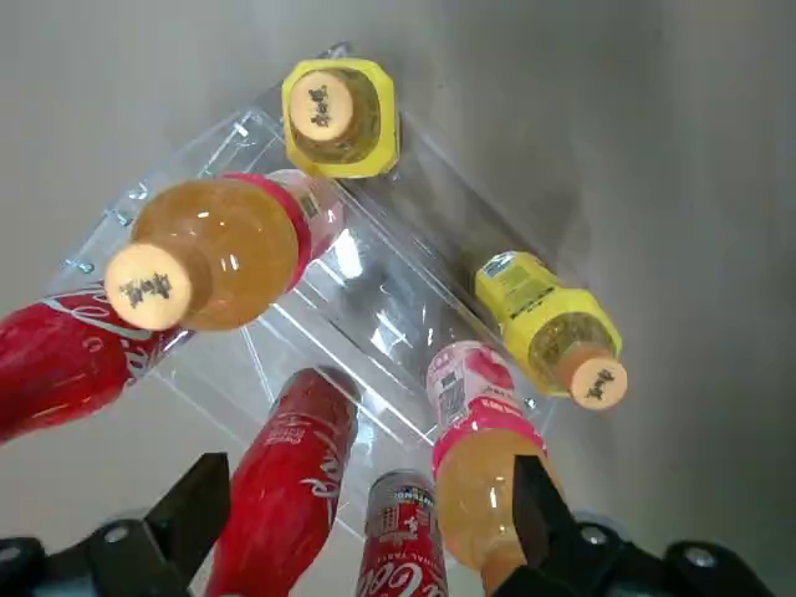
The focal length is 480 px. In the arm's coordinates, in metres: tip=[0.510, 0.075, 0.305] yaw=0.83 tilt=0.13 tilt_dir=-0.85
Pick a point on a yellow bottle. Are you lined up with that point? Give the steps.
Yellow bottle: at (562, 338)
Going straight down, the gripper lands at: (401, 277)
Gap right in the picture ≈ 0.096 m
Gap up in the picture ≈ 0.002 m
Picture right, in the arm's axes = (cos(yaw), sin(yaw)) = (cos(0.83), sin(0.83)) = (0.675, 0.738)
Picture up, in the arm's axes = (-sin(yaw), cos(yaw)) = (-0.738, 0.675)
Move = gap right × picture right + gap up × picture up = 0.096 × (0.675, 0.738) + 0.002 × (-0.738, 0.675) = (0.063, 0.072) m
Target = tip + move = (0.510, 0.075) + (0.063, 0.072) = (0.573, 0.147) m
Length of the move = √(0.063² + 0.072²) = 0.096 m
Lined up (within 0.02 m)? 0.096 ≥ 0.02, so no
